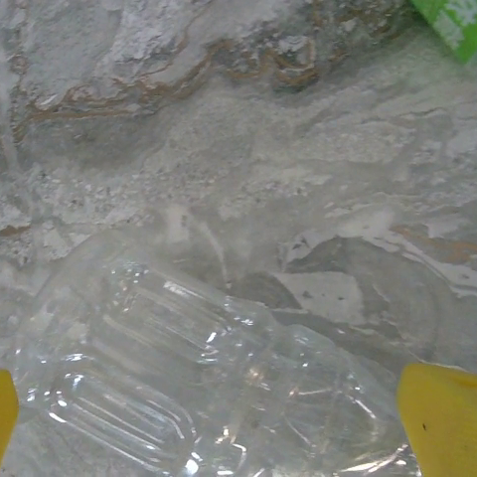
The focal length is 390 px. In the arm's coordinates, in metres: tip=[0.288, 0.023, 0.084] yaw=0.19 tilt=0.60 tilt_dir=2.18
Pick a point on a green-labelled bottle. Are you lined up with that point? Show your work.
Green-labelled bottle: pixel (469, 26)
Going straight down, the gripper lands at: (252, 339)
Error right in the picture ≈ 0.077 m
Error up in the picture ≈ 0.103 m
Picture right, in the arm's axes = (cos(yaw), sin(yaw)) = (cos(0.19), sin(0.19)) = (0.982, 0.189)
Picture up, in the arm's axes = (-sin(yaw), cos(yaw)) = (-0.189, 0.982)
Move = error right × picture right + error up × picture up = 0.077 × (0.982, 0.189) + 0.103 × (-0.189, 0.982) = (0.056, 0.116) m
Goal = tip + move = (0.288, 0.023) + (0.056, 0.116) = (0.344, 0.139) m
Distance to move = √(0.056² + 0.116²) = 0.129 m
Lined up (within 0.02 m)? 0.129 ≥ 0.02, so no
